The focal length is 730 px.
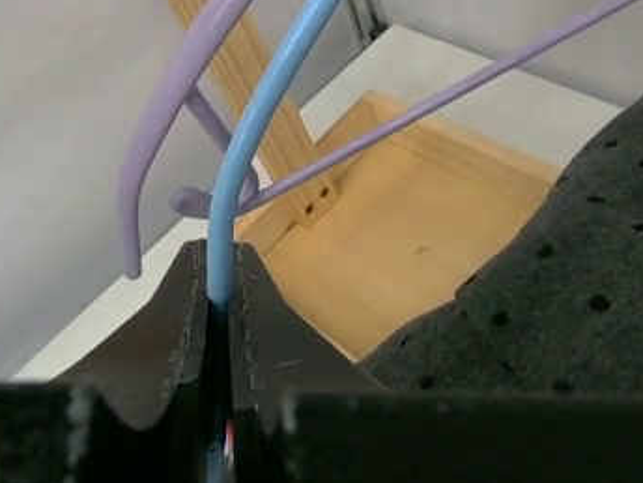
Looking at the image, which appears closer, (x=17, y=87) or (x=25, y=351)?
(x=17, y=87)

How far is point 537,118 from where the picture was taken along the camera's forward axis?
684 mm

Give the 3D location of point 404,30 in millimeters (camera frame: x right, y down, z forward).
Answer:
(87, -218, 763)

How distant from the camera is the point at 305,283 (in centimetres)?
66.6

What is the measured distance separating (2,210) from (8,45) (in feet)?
0.49

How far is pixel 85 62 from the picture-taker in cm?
61.7

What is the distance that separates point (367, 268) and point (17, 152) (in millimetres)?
325

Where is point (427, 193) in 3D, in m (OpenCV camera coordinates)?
(0.097, -0.045, 0.688)

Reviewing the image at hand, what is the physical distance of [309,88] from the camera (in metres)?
0.81

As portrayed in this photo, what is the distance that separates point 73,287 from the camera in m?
0.72

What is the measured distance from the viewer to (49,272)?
692 mm

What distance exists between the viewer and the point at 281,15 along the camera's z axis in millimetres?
737

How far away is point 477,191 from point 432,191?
0.130ft

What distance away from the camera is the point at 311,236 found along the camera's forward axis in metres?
0.69

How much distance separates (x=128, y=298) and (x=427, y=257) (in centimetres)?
30.1

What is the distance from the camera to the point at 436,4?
698mm

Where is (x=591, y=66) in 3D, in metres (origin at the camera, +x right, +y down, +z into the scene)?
(0.222, -0.145, 0.626)

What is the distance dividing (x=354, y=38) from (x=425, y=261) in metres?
0.28

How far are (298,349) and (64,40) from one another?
1.892 feet
